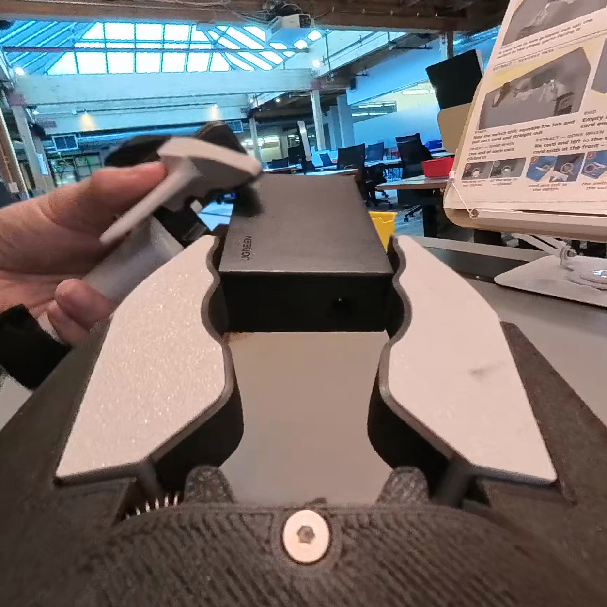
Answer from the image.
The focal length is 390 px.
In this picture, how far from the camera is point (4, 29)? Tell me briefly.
Estimated at 4670 millimetres.
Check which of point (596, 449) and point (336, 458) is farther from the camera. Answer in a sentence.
My answer is point (336, 458).
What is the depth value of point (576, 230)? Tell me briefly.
376 millimetres, roughly.
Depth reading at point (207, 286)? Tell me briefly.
Approximately 101 millimetres.
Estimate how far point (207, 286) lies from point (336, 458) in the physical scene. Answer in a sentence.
It comes to 212 millimetres.
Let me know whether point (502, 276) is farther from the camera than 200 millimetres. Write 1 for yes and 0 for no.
1
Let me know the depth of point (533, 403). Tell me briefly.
Somewhere near 74 millimetres.
